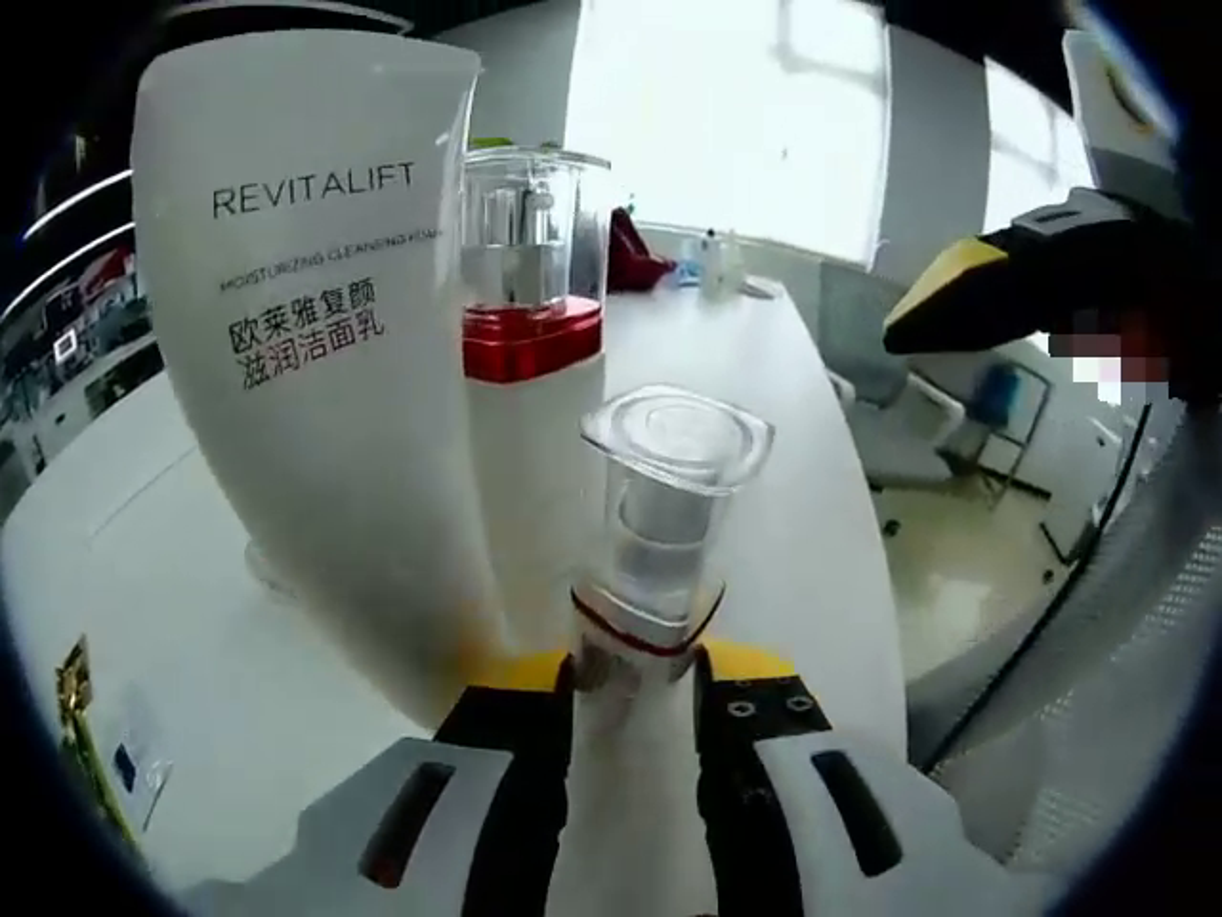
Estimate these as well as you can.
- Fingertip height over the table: 4.2 cm
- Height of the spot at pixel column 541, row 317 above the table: 13.1 cm
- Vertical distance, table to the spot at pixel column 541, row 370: 12.2 cm
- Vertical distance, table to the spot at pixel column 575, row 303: 13.3 cm
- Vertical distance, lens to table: 15.3 cm
